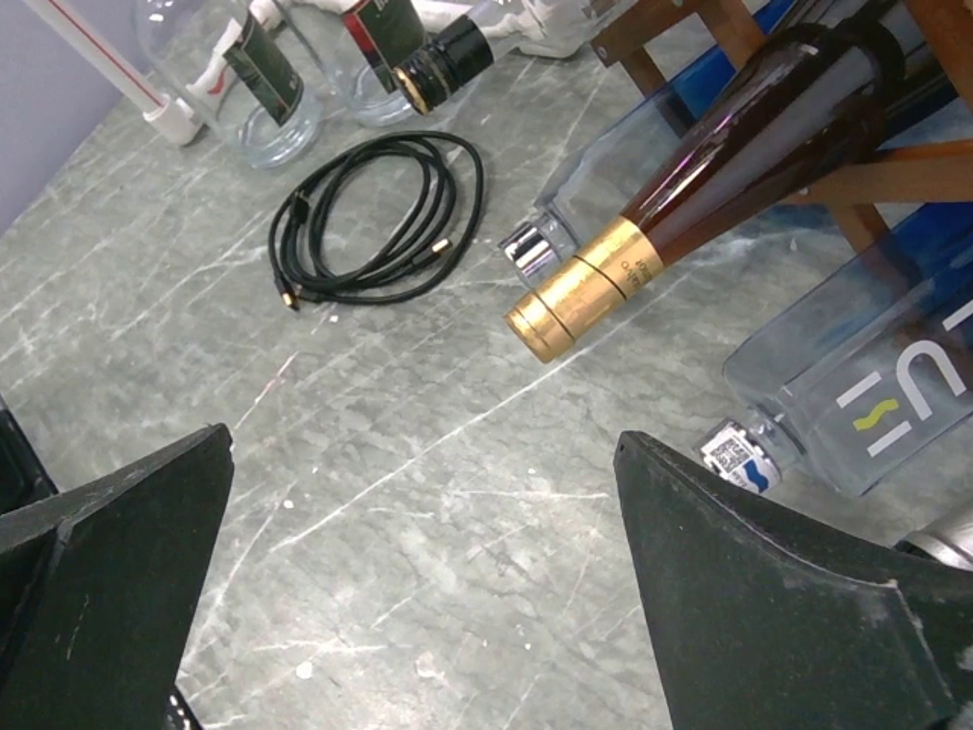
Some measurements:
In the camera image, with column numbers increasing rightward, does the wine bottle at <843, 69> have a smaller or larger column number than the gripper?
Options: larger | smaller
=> larger
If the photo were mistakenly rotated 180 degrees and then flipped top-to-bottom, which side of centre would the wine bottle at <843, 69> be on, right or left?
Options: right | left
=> left
